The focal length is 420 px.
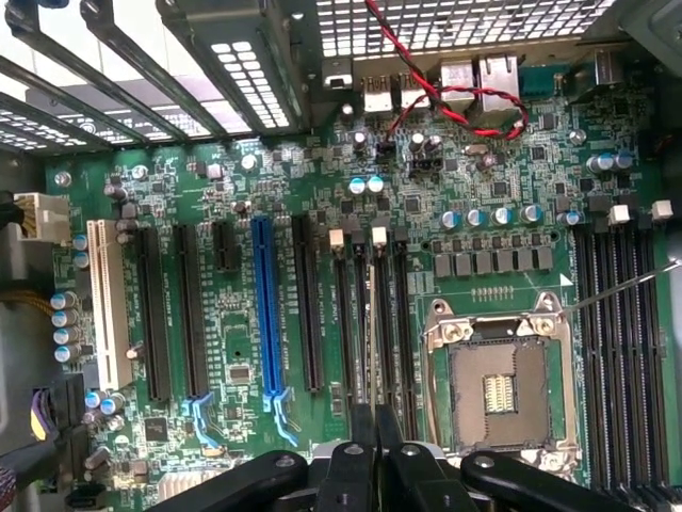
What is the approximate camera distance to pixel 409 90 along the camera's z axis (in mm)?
201

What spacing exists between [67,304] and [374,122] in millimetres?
185

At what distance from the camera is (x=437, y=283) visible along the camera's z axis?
0.217 meters

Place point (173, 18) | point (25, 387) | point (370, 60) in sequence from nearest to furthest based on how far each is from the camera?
point (173, 18) < point (370, 60) < point (25, 387)

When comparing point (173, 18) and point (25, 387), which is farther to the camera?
point (25, 387)

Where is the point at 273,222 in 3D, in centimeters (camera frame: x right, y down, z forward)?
(-3.5, -2.0, 22.0)

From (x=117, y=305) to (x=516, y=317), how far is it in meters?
0.203

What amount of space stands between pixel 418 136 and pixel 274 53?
9.2 centimetres

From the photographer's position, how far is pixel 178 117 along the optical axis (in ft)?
0.620

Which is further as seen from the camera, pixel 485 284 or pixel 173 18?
pixel 485 284

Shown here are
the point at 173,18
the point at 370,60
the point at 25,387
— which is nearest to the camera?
the point at 173,18

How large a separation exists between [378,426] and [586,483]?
0.544 ft

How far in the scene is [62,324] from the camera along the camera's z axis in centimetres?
21.4

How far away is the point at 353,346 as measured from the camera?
21.7 centimetres

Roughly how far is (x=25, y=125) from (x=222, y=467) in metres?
0.188

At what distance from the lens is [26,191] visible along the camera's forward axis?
0.707ft

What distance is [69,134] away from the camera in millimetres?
194

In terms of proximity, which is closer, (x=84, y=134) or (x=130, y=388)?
(x=84, y=134)

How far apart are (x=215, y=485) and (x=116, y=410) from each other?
0.171 m

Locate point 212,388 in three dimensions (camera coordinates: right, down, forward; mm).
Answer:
(-68, 68, 221)

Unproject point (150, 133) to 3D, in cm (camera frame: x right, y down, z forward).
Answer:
(-9.4, -6.3, 20.7)

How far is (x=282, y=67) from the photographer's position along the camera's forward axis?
14.5 centimetres

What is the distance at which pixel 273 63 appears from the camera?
0.458 ft
